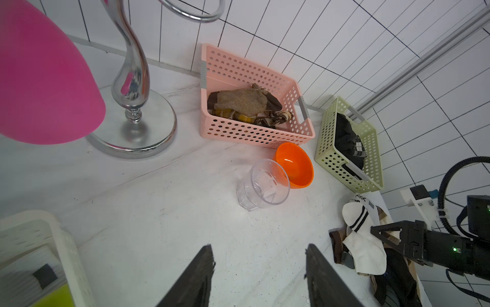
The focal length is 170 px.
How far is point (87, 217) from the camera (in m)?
0.240
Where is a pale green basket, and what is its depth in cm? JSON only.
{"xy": [326, 140], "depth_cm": 53.6}
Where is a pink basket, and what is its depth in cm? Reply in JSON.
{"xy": [238, 68], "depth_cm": 47.5}
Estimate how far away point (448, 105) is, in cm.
55.8
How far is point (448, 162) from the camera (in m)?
0.546
